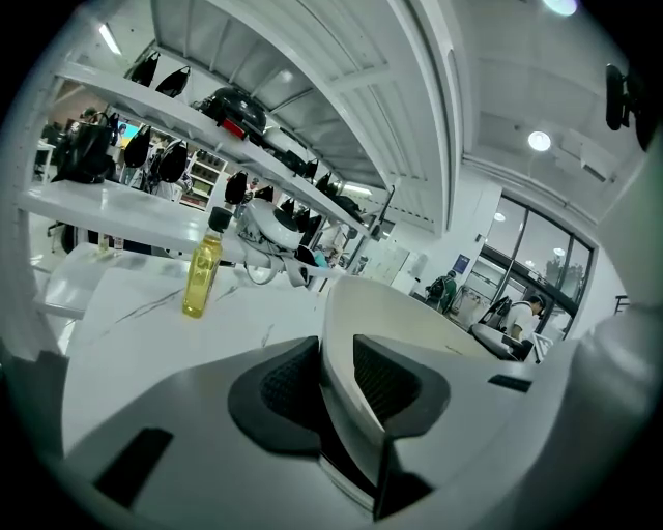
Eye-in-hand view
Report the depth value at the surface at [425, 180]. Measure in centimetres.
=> In this image, the depth of the surface at [425, 180] is roughly 226.4 centimetres.
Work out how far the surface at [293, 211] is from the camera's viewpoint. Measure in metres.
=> The distance between the lens and the surface at [293, 211] is 1.459 metres.
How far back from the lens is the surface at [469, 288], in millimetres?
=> Along the camera's viewing axis, the surface at [469, 288] is 3154 millimetres out.
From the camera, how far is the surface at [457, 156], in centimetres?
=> The camera is separated from the surface at [457, 156] by 149.2 centimetres.
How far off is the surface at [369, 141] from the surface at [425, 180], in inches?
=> The real-world distance between the surface at [425, 180] and the surface at [369, 141] is approximately 44.9 inches.
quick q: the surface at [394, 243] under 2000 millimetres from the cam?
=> No
